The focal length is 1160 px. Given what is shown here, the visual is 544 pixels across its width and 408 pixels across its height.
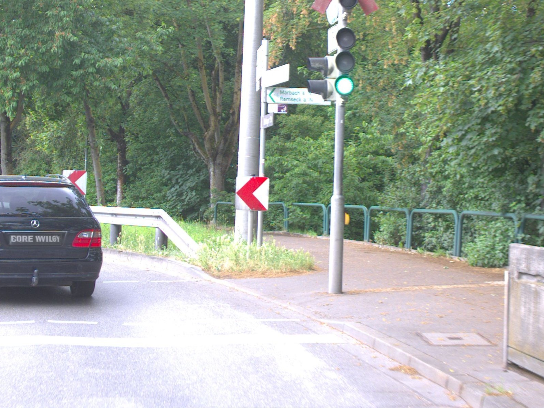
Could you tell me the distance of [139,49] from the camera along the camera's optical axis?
2873cm

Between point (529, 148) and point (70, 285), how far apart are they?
7.89 m

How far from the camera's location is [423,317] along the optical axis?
39.4 ft

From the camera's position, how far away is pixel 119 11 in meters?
31.7

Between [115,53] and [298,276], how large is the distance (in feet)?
46.3

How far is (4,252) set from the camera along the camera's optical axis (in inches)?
492

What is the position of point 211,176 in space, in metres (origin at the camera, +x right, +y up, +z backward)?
(-2.20, 0.98, -42.48)

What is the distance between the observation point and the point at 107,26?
96.4ft

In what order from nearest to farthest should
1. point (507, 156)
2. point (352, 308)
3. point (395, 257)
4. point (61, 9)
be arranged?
1. point (352, 308)
2. point (507, 156)
3. point (395, 257)
4. point (61, 9)

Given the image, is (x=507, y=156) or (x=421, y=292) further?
(x=507, y=156)

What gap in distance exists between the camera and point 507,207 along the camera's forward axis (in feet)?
61.3

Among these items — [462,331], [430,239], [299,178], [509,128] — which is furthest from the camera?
[299,178]

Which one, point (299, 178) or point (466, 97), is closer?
point (466, 97)

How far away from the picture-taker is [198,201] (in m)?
43.3

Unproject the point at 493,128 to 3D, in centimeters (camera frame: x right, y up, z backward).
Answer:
(335, 114, -1772)

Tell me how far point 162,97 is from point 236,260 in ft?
92.0

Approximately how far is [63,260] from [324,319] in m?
2.92

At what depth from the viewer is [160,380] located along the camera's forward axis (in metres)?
8.87

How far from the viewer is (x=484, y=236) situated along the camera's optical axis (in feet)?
73.1

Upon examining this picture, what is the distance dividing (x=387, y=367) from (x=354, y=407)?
1.75 meters

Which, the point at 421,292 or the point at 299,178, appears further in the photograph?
the point at 299,178

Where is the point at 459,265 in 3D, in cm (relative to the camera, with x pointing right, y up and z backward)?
(299, -98, -1868)

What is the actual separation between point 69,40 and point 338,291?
15303mm
